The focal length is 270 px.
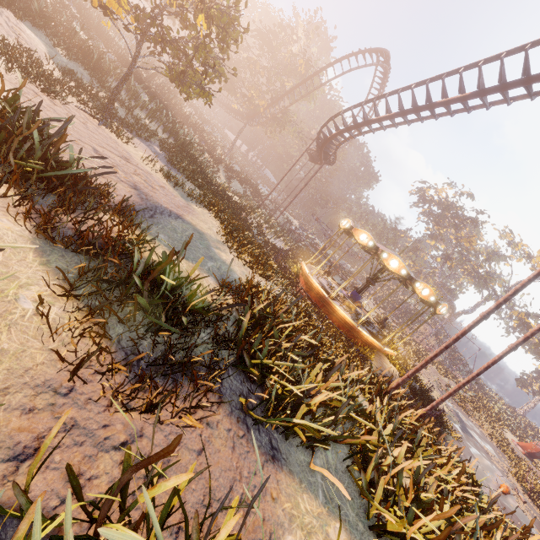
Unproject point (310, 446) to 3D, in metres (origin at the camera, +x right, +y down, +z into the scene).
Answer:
(0.63, 2.76, 4.22)

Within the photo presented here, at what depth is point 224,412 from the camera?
146 inches

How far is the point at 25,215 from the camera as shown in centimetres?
374

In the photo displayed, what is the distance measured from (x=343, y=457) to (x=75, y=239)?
5.82 meters

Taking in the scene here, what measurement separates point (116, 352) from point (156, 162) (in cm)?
941

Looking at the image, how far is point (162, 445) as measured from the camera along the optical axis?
110 inches

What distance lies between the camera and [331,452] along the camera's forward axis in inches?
182

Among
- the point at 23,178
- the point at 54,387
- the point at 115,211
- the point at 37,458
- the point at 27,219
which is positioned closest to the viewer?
the point at 37,458

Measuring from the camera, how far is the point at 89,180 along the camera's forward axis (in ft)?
18.2

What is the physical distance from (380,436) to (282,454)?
8.18 feet

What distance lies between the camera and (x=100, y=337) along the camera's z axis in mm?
3254

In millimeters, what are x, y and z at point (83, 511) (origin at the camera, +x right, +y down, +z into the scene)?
(-1362, 1770, 1977)

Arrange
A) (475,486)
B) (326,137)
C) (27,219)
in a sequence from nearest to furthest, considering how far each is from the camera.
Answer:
(27,219), (475,486), (326,137)

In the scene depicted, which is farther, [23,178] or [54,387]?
[23,178]

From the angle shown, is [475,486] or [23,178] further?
[475,486]

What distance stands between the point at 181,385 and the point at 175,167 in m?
11.8

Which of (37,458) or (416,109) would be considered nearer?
(37,458)

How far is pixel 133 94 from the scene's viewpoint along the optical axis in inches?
607

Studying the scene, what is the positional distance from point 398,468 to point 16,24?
1703cm

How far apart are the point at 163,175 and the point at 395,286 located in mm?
67905

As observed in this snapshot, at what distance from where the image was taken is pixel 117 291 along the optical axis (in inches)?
159

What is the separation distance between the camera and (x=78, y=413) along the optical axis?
2.50 metres

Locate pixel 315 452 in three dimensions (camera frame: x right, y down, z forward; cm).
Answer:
(74, 295, 436)
